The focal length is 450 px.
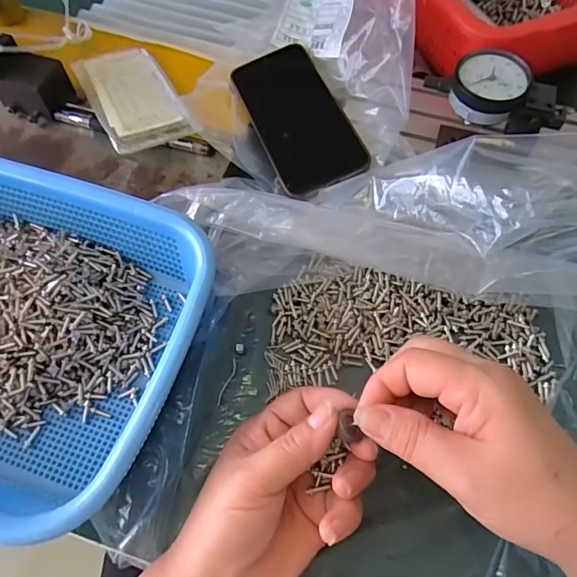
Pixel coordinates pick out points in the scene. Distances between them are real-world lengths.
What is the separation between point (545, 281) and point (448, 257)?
0.239 feet

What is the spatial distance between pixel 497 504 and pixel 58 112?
1.457ft

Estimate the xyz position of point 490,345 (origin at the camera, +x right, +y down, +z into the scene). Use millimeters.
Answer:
(149, 42, 334)

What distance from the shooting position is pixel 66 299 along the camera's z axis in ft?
1.061

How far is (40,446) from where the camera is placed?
30.6 centimetres

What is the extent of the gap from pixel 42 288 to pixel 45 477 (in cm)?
12.7

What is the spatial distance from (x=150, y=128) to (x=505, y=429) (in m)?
0.342

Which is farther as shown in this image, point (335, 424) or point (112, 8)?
point (112, 8)

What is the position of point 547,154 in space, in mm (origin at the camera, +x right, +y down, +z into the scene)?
(191, -99, 335)

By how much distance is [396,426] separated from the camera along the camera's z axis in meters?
0.228

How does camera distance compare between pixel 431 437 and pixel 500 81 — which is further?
pixel 500 81

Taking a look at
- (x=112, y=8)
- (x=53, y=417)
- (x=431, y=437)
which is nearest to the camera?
(x=431, y=437)

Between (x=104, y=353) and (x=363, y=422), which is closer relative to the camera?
(x=363, y=422)

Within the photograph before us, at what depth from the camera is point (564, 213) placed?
337 millimetres

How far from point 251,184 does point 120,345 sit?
166 millimetres

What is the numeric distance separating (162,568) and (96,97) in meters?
0.377

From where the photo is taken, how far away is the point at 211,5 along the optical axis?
1.671 ft

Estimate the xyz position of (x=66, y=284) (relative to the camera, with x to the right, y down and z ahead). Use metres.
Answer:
(-0.160, -0.003, 0.326)

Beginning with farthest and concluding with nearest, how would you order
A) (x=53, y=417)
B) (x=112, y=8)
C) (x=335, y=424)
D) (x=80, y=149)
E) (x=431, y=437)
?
(x=112, y=8), (x=80, y=149), (x=53, y=417), (x=335, y=424), (x=431, y=437)

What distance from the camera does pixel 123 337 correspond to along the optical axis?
1.078 ft

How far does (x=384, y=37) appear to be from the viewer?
0.381 metres

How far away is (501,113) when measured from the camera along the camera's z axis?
0.336m

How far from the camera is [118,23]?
483 mm
